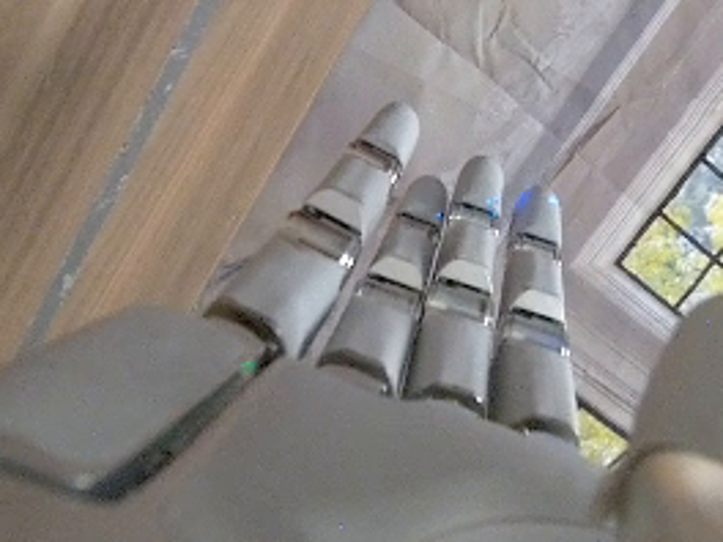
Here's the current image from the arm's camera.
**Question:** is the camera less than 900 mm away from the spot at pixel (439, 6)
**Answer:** Yes.

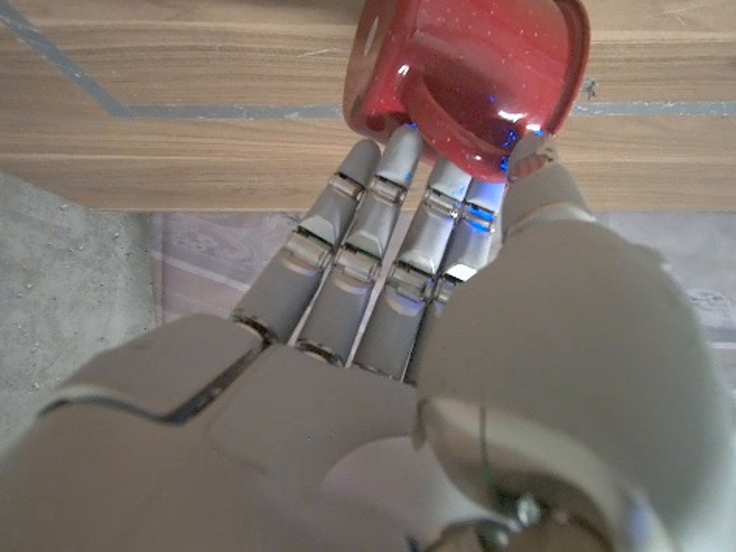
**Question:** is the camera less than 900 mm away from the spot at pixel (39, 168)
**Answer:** Yes.

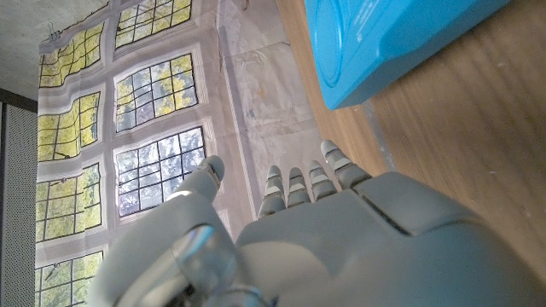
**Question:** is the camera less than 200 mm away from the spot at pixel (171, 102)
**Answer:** No.

